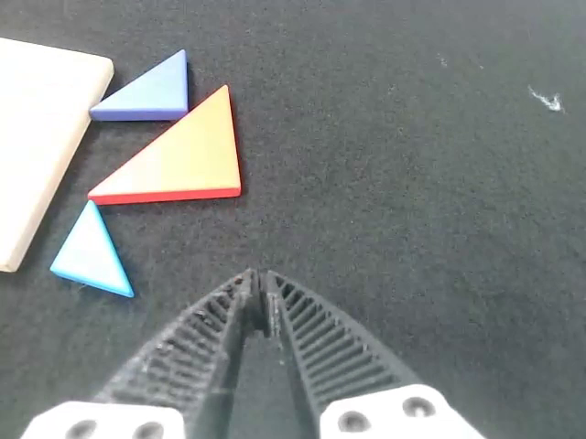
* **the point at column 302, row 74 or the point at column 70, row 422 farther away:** point at column 302, row 74
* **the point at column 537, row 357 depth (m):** 0.18
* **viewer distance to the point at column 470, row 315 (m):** 0.19
